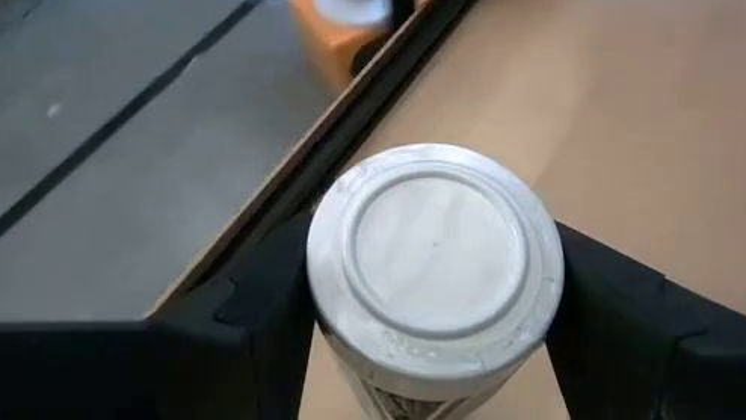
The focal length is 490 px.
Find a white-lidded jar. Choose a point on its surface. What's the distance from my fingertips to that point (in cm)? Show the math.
Where the fingertips would meet: pixel (410, 238), depth: about 11.0 cm
White-lidded jar: pixel (435, 254), depth: about 8.2 cm
Ahead = object depth - fingertip depth = 8.2 - 11.0 = -2.8 cm
Right of the fingertips: about 0.2 cm
Down from the fingertips: about -0.2 cm
Total distance = sqrt(ahead^2 + right^2 + down^2) = sqrt((-2.8)^2 + 0.2^2 + (-0.2)^2) = 2.8 cm
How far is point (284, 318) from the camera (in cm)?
7.5
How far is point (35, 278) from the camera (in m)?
1.30
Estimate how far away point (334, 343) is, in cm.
8.0
